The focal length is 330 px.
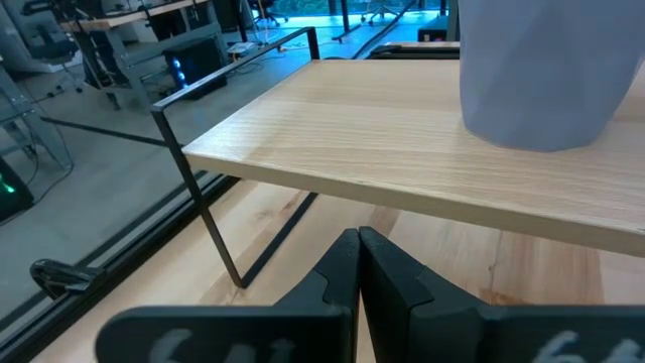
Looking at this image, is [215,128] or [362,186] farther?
[215,128]

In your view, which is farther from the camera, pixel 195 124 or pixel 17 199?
pixel 195 124

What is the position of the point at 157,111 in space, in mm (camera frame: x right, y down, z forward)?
(-101, -44, 195)

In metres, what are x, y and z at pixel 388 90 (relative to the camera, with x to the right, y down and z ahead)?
(0.050, -0.075, 0.260)

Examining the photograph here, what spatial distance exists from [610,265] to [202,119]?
2.957m

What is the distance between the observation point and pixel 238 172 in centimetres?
20.3

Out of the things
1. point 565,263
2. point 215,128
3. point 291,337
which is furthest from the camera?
point 565,263

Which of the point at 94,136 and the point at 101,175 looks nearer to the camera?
the point at 101,175

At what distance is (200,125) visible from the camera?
2.754 metres

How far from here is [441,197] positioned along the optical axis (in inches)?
5.97

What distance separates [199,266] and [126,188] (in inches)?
85.06

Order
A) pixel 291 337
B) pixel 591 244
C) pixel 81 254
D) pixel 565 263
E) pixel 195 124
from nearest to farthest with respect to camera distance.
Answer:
pixel 291 337
pixel 591 244
pixel 565 263
pixel 81 254
pixel 195 124

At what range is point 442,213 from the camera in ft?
0.508

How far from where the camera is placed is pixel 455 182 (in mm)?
159

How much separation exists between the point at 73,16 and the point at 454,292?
396.7 cm

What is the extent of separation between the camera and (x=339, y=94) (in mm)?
266

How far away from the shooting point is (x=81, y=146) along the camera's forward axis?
275.9cm

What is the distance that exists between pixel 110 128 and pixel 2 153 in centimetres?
76.0

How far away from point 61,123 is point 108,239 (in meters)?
2.336

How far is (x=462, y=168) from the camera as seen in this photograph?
0.166 m

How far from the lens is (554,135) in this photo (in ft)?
0.526

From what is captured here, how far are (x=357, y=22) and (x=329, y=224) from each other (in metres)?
3.988

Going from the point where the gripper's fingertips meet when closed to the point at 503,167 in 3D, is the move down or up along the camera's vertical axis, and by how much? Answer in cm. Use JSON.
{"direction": "up", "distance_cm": 2.7}

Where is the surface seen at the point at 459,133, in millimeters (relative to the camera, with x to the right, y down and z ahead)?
(80, -30, 194)

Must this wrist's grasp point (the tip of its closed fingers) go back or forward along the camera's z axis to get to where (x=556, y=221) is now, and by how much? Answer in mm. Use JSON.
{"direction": "forward", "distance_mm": 23}

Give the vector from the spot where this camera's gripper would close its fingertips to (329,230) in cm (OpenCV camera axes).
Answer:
(-0.6, 3.2, 25.2)

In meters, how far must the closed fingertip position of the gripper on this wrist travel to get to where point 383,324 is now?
0.037
